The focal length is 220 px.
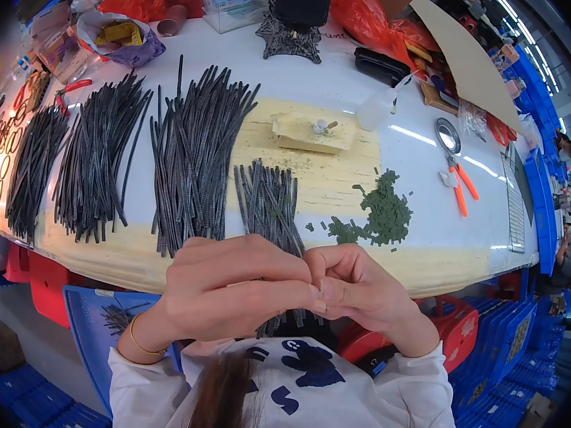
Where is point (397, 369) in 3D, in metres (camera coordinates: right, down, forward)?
(0.175, 0.243, 0.246)

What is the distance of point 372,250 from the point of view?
0.272m

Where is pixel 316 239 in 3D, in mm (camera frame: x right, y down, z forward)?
(37, 30, 260)

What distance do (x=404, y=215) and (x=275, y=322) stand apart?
0.226 meters

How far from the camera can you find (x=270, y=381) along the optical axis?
0.213m

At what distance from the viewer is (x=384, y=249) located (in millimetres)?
274

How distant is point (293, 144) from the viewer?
0.268m

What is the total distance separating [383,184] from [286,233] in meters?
0.157

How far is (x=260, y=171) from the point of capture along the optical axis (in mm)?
249

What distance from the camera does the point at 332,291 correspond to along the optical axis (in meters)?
0.132

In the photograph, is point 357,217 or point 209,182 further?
point 357,217

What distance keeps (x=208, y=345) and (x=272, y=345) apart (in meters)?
0.140

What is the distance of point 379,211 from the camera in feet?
0.908

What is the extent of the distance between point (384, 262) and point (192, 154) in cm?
27.7

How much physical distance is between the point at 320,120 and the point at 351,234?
0.468 ft

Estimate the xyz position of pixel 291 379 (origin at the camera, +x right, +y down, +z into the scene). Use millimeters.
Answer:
(8, 213, 225)

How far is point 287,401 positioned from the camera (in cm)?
19.1

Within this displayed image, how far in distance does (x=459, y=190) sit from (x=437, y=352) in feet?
0.920

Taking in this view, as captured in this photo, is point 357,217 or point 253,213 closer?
point 253,213

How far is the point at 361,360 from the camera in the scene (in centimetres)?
51.1
